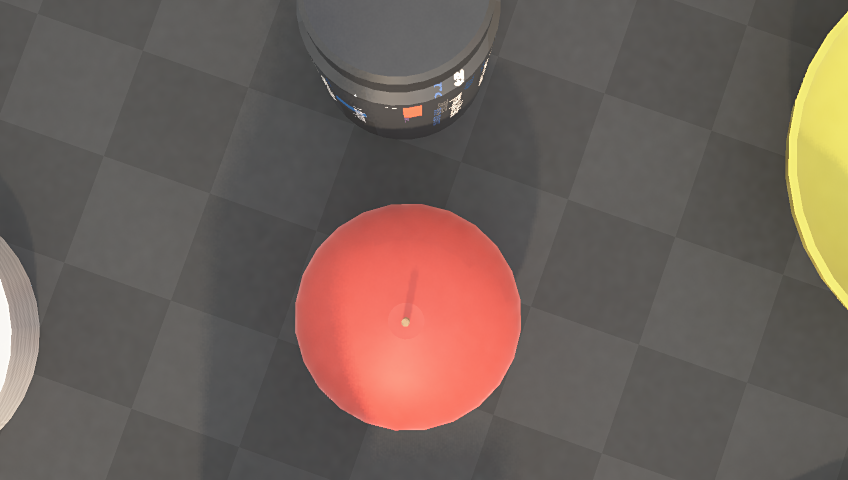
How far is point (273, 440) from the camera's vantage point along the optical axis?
1.142ft

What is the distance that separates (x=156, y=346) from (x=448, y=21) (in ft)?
0.606

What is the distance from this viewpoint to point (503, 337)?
0.947 feet

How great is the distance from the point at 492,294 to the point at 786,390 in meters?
0.147

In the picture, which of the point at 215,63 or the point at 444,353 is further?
the point at 215,63

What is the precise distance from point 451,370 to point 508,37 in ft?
0.495

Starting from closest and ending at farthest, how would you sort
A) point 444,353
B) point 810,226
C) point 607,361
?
point 444,353, point 810,226, point 607,361

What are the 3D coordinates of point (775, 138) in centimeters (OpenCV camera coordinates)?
(14.6, -4.2, 35.4)

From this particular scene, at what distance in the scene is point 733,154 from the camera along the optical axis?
353 millimetres

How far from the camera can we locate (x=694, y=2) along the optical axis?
0.356 m

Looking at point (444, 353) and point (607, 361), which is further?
point (607, 361)

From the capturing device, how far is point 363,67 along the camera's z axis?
10.20 inches

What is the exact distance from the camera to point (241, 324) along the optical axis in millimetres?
350

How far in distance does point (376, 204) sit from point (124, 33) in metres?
0.127

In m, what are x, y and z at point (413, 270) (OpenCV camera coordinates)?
(-0.003, 0.010, 0.278)

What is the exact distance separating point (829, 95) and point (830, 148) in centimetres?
2.2

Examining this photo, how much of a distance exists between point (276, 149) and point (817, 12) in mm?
233

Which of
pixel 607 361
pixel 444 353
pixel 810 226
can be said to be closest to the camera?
pixel 444 353

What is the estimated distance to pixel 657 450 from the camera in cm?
34.8

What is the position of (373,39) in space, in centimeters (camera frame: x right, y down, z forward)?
(-1.5, -6.1, 25.9)

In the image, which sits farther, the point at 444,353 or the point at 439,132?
the point at 439,132

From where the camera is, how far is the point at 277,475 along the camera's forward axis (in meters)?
0.348

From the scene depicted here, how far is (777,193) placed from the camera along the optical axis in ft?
1.157
